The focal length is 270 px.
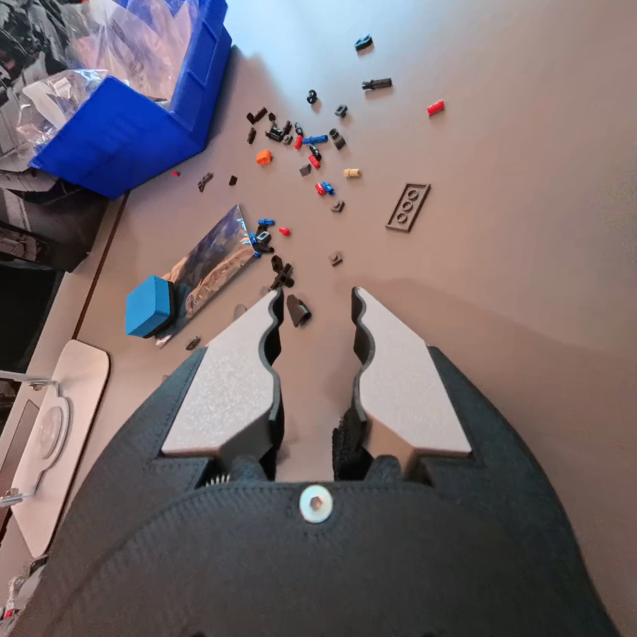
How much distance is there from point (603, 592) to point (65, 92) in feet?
1.79

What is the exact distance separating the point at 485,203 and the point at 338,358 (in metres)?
0.12

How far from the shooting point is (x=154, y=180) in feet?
1.31

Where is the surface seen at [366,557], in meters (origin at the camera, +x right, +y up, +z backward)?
(0.008, -0.038, -0.043)

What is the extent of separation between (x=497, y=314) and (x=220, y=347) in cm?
12.7

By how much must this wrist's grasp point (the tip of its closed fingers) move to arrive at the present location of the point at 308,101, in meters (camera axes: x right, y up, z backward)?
(-0.010, 0.188, -0.099)

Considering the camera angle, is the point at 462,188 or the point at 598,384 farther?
the point at 462,188

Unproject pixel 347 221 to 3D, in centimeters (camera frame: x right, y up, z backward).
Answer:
(2.1, 6.9, -19.1)

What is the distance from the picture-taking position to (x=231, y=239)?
0.24 m

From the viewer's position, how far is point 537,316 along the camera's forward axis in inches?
4.76

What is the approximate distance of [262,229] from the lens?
9.11 inches

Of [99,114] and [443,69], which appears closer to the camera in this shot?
[443,69]

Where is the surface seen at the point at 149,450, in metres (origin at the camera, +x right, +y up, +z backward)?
(-0.039, -0.030, -0.062)

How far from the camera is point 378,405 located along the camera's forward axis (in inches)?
2.84

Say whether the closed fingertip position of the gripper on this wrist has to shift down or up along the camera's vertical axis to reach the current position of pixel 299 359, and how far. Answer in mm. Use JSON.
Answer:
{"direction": "down", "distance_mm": 43}

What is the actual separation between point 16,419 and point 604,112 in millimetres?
755

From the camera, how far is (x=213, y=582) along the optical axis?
0.04 m

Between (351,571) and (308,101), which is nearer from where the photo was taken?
(351,571)

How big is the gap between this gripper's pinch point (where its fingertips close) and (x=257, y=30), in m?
0.41

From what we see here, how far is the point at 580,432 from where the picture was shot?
10.5cm

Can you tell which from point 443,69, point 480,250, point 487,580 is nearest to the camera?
point 487,580

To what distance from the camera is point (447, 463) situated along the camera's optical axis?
59mm

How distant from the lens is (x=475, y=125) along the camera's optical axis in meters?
0.16

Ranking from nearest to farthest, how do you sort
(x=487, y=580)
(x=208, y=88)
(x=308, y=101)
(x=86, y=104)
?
(x=487, y=580)
(x=308, y=101)
(x=86, y=104)
(x=208, y=88)

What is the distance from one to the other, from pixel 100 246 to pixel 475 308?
55.9cm

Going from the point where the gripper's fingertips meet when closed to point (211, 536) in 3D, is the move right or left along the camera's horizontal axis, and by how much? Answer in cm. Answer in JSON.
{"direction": "left", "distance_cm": 1.8}

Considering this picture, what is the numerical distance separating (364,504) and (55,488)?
0.43 metres
